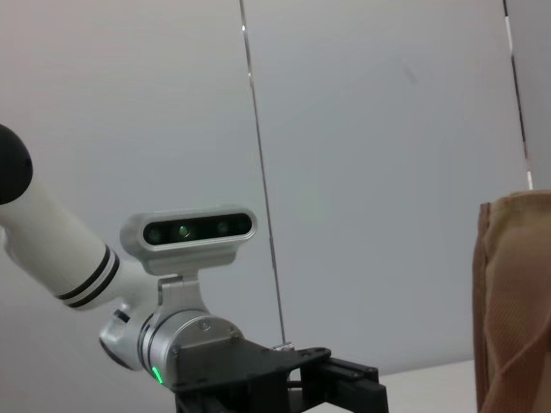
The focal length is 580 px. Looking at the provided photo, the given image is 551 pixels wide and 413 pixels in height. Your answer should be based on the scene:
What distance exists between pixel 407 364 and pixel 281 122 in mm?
392

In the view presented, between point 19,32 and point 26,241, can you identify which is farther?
point 19,32

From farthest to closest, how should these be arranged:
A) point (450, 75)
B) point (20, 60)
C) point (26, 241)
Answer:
point (450, 75) > point (20, 60) > point (26, 241)

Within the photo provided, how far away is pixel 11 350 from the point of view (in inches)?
29.95

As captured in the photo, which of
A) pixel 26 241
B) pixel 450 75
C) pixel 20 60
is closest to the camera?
pixel 26 241

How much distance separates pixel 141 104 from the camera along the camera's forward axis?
805 mm

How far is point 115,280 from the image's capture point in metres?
0.481

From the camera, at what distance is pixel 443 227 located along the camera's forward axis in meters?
0.863

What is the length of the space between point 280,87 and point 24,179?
0.473 m

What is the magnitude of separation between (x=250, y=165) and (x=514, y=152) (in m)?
0.400

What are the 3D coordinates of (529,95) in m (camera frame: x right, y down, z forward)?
(0.377, -0.166, 0.872)

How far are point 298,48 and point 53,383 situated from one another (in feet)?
1.833

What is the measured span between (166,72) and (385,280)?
42.8 cm

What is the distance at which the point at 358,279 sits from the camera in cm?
84.1

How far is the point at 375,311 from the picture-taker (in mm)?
843

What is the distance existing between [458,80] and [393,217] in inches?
8.95

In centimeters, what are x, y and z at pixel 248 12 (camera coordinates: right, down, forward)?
(-3.8, -27.5, 82.9)

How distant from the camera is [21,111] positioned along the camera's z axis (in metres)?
0.774

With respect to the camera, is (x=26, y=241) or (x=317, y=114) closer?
(x=26, y=241)

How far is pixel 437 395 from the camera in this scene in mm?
732

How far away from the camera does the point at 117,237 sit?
31.29 inches

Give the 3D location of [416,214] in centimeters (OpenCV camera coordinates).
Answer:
(20.7, 1.1, 85.7)
